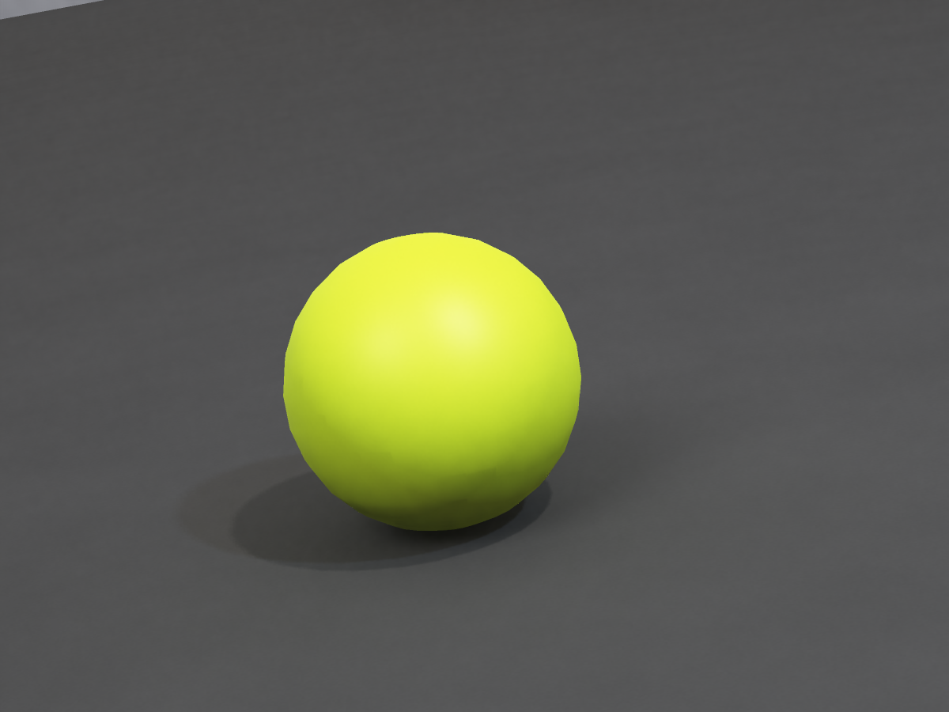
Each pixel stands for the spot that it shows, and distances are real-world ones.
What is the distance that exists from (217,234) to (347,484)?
437 millimetres

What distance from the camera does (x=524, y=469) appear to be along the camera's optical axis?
1.220 ft

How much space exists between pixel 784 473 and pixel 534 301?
7.2 centimetres

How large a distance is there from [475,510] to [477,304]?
0.045 m

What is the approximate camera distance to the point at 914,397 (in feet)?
1.409

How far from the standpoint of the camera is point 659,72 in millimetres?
1078

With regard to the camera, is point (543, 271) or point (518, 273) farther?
point (543, 271)

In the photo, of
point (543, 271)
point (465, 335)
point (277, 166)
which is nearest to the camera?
point (465, 335)

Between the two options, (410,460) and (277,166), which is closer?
(410,460)

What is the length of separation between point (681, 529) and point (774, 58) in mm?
730

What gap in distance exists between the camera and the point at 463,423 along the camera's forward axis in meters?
0.359

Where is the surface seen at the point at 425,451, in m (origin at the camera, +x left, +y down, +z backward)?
(0.010, 0.020, -0.360)

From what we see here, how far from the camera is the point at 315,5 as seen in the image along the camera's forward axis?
2.192 metres

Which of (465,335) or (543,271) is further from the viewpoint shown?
(543,271)

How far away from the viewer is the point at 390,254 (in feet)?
1.227

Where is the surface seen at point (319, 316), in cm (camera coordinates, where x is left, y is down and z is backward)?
(3.3, -0.8, -37.3)

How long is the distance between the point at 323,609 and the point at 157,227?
19.70 inches

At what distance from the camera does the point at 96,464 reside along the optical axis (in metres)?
0.485

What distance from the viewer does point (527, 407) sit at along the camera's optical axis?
0.365m

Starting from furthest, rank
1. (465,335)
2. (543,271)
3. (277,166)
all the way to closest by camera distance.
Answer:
(277,166) → (543,271) → (465,335)

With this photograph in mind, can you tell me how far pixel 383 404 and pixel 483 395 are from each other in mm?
21

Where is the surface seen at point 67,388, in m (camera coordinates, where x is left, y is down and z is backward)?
(0.133, 0.011, -0.570)

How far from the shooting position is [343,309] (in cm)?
36.8
